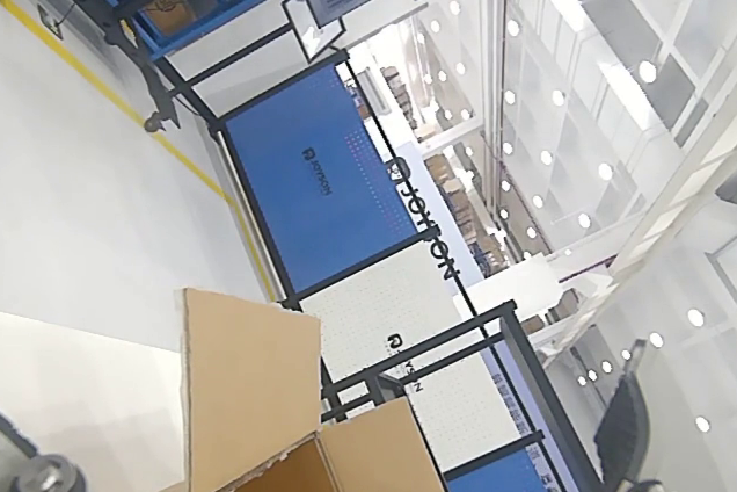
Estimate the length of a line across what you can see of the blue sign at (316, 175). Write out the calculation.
True size ≈ 86.5 cm
Opposite edges: (256, 204), (375, 148)
Size in pixels = √((375 - 256)² + (204 - 148)²) = 132 px
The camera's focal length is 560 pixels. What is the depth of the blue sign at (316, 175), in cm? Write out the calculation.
Depth = focal length · true size / size in pixels = 560 · 86.5 / 132 = 367.0 cm
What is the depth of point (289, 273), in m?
3.590
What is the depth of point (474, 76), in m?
5.727
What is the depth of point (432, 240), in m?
3.443
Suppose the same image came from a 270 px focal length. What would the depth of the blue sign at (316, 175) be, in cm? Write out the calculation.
Depth = focal length · true size / size in pixels = 270 · 86.5 / 132 = 176.9 cm
